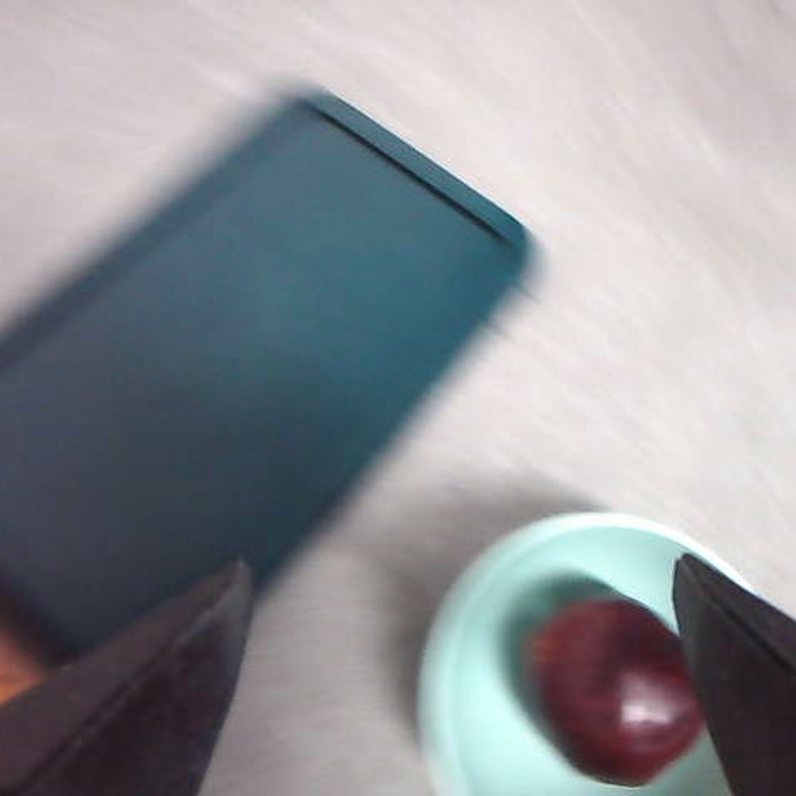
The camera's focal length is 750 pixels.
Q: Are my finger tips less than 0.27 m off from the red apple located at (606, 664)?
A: Yes.
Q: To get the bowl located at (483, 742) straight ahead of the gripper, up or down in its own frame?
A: Down.
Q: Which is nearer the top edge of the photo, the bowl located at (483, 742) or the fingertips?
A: The fingertips.
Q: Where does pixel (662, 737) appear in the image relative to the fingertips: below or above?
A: Below.
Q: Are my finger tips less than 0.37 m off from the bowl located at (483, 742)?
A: Yes.
